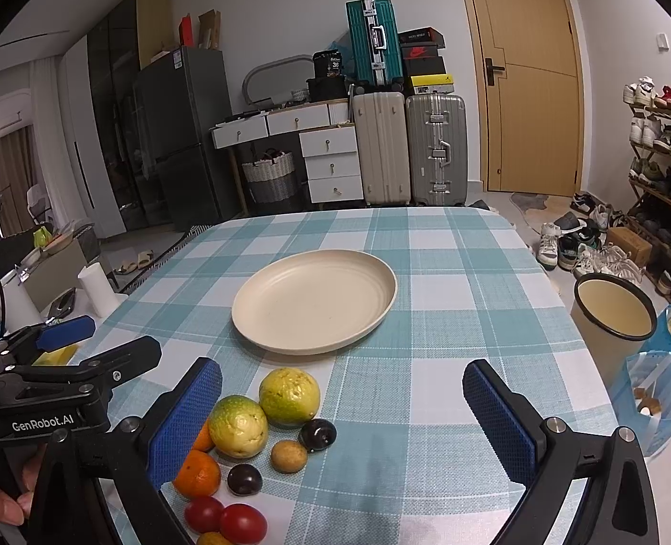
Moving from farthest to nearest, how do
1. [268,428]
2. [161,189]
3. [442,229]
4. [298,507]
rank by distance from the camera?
[161,189], [442,229], [268,428], [298,507]

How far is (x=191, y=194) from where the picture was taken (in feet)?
7.678

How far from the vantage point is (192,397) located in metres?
0.083

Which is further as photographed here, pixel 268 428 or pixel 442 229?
pixel 442 229

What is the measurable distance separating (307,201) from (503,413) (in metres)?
2.216

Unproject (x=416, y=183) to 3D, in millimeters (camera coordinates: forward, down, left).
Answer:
(1763, -572, -514)

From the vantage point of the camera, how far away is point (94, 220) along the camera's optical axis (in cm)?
273.3

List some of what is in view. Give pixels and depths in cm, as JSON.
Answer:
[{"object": "yellow-green fruit", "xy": [289, 396], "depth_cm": 22.8}, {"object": "small dark plum", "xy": [318, 434], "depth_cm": 21.2}]

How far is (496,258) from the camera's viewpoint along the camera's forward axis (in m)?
0.430

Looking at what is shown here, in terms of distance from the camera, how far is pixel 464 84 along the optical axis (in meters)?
1.819

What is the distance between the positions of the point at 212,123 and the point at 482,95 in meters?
2.270

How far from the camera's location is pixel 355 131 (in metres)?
1.701

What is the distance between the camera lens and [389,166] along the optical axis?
175.3 centimetres

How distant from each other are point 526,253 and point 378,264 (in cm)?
27.5

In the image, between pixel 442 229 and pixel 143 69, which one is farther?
pixel 143 69

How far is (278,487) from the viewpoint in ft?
0.617

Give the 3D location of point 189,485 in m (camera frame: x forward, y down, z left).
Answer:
(0.165, 0.167, 0.118)

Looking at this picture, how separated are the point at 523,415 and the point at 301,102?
7.289ft
